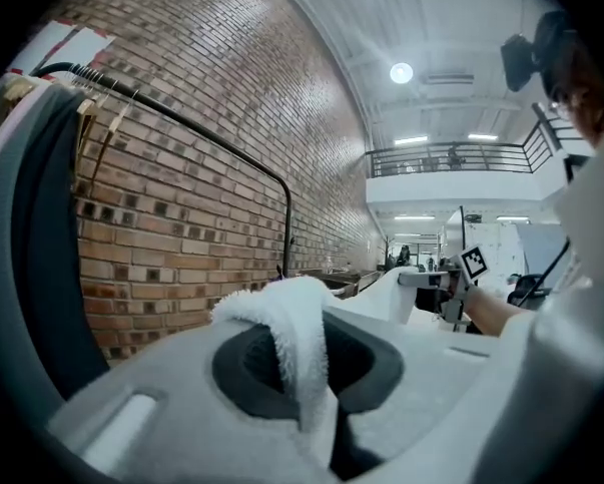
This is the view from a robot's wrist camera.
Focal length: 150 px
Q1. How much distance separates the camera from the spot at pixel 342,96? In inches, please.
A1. 80.6 inches

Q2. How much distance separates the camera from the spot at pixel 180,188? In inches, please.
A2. 18.7 inches

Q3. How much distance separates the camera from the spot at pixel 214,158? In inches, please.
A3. 22.6 inches

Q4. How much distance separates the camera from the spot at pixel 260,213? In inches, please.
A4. 32.5 inches

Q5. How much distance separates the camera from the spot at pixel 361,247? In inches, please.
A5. 113.5 inches

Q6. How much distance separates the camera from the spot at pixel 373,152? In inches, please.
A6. 130.6 inches

